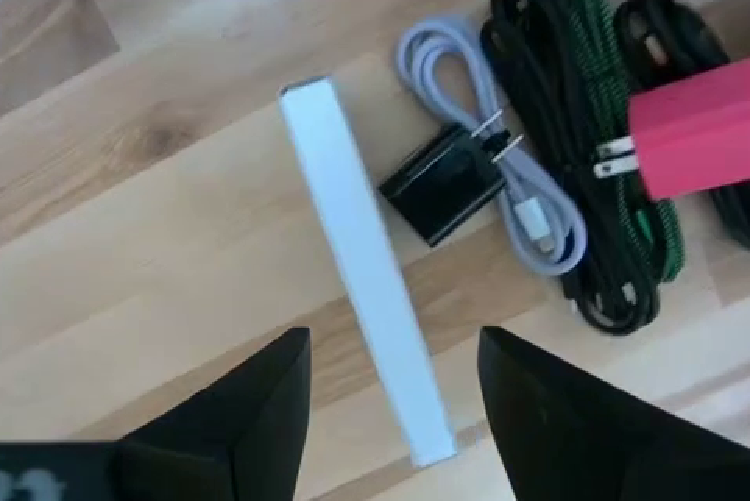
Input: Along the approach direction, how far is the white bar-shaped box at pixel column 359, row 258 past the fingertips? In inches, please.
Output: 1.3 in.
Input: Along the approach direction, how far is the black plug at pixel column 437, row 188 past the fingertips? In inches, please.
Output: 3.5 in.
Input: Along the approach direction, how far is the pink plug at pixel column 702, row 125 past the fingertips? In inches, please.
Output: 2.9 in.
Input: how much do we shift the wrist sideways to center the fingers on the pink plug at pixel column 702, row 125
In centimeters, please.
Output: Right: 10.4 cm.
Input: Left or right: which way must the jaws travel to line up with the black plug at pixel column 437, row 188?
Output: Right.
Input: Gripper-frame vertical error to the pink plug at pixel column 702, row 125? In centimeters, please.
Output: Up: 4.1 cm.
